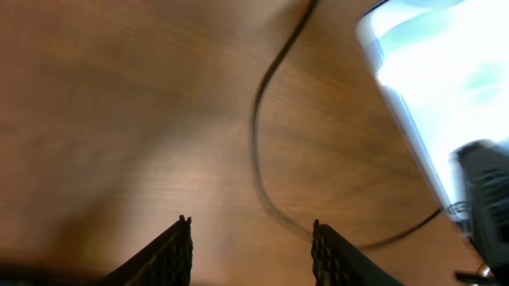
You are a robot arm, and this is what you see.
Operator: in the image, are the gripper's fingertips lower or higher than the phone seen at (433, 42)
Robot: lower
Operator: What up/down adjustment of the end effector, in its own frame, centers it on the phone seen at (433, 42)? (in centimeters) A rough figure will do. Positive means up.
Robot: +6
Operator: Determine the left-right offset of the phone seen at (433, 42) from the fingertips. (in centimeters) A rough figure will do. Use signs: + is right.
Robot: +10
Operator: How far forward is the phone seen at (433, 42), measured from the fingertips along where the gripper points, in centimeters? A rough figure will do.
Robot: 8
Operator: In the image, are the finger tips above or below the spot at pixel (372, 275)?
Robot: above
